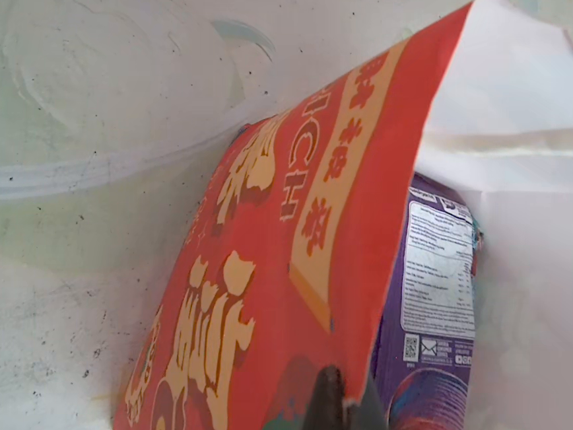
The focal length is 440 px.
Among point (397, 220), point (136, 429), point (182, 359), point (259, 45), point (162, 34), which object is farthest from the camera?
point (259, 45)

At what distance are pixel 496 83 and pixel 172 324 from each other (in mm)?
169

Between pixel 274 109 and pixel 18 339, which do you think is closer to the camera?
pixel 18 339

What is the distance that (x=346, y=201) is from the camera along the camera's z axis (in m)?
0.104

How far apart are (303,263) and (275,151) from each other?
5.7 cm

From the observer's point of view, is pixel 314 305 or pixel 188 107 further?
pixel 188 107

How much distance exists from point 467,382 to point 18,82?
310mm

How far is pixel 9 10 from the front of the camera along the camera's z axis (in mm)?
290

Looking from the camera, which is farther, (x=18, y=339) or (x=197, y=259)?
(x=18, y=339)

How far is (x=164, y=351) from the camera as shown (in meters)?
0.219

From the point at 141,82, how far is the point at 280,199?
0.728ft

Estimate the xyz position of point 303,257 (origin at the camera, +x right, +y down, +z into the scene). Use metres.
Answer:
(0.005, 0.009, 0.118)

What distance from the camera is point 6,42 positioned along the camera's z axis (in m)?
0.290

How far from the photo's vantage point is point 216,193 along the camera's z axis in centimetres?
23.2

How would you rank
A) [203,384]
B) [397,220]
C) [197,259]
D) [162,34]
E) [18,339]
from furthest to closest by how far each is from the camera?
[162,34] → [18,339] → [197,259] → [203,384] → [397,220]

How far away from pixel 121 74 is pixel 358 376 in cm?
28.8

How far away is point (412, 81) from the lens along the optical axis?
9.6 centimetres

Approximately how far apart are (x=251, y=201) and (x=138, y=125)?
18.7 cm

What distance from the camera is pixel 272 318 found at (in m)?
0.125

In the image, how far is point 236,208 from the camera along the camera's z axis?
0.181 meters

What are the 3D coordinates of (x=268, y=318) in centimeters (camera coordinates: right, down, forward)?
(-0.4, 2.5, 12.7)

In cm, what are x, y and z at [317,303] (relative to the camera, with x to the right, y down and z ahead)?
(0.8, 1.8, 10.5)

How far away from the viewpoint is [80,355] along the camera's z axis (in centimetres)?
30.9
